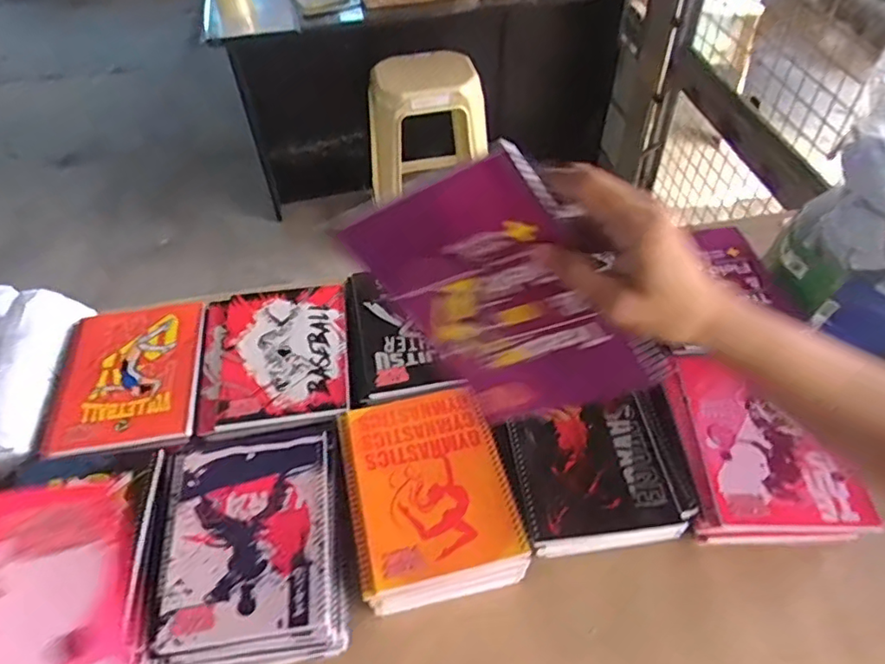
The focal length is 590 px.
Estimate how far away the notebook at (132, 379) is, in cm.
69.2
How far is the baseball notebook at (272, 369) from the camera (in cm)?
70.1
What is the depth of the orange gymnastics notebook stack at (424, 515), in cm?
61.6
